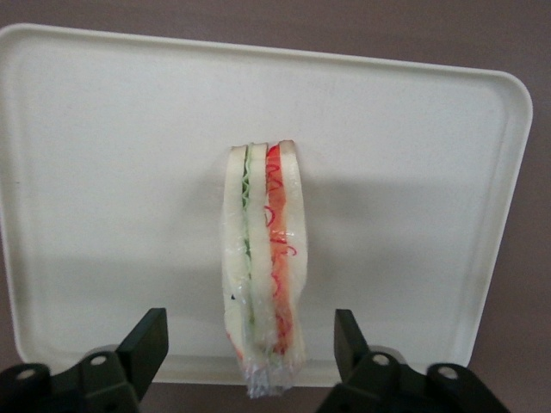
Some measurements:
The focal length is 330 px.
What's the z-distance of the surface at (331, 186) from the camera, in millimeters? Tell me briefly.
Estimated at 255 mm.

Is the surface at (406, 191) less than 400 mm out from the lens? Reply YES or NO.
YES

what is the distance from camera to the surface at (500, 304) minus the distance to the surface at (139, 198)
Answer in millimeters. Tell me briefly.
Roughly 40 mm.

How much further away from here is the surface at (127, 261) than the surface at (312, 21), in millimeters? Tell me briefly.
By about 34 mm.

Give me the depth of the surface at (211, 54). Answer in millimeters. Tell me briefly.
It's about 227 mm away.

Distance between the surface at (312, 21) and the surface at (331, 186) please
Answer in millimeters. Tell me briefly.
Estimated: 115 mm.

